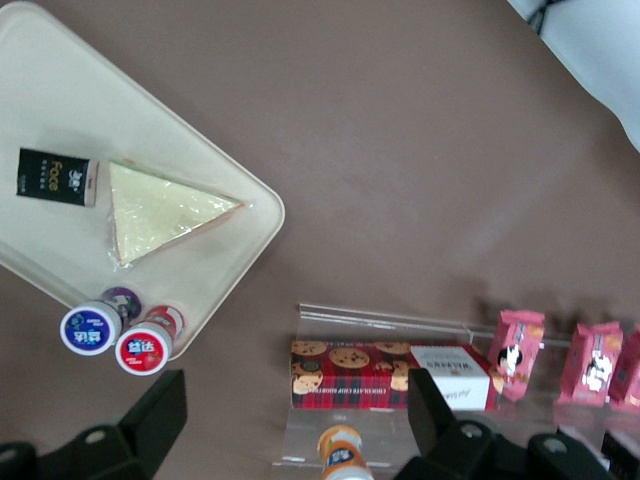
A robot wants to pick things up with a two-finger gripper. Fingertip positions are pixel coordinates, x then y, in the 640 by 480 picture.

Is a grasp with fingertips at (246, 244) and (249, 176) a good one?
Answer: No

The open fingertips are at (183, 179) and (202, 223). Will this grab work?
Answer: No

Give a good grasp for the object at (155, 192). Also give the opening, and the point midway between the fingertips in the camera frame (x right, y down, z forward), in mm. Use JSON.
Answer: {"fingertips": [[165, 165], [193, 238]], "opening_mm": 90, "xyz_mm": [-170, -45, 451]}

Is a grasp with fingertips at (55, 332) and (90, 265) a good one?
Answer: No

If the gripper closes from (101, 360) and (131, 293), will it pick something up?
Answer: Yes

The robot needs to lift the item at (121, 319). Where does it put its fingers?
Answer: [[114, 363], [140, 299]]

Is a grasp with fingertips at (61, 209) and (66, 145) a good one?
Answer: Yes

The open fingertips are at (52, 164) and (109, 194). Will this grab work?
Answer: No

